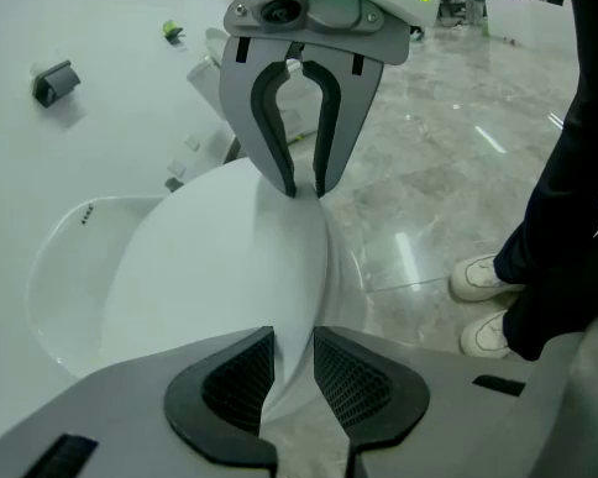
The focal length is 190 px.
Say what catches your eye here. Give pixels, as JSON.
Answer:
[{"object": "thin lid", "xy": [211, 280]}, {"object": "bowl", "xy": [63, 280]}]

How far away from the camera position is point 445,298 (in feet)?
1.435

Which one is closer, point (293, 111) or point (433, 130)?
point (433, 130)

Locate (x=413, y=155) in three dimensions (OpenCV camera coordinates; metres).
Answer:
(0.485, -0.352, 0.687)

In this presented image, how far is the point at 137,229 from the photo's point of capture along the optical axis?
1.088ft

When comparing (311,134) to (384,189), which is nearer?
(384,189)

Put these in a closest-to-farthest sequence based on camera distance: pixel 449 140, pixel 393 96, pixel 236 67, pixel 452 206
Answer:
pixel 236 67
pixel 452 206
pixel 449 140
pixel 393 96

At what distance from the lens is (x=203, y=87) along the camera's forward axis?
0.774m

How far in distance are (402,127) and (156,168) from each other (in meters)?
1.257

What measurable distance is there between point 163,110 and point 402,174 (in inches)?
52.23

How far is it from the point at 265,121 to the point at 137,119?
112.4cm

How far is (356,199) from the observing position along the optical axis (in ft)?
2.321

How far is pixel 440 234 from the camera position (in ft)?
1.688

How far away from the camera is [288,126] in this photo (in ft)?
3.584

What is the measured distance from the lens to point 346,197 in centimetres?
73.5

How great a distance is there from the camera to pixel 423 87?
89.3cm

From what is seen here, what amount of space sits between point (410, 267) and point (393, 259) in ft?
0.186

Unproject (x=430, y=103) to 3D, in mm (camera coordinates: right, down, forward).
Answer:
(749, -759, 793)
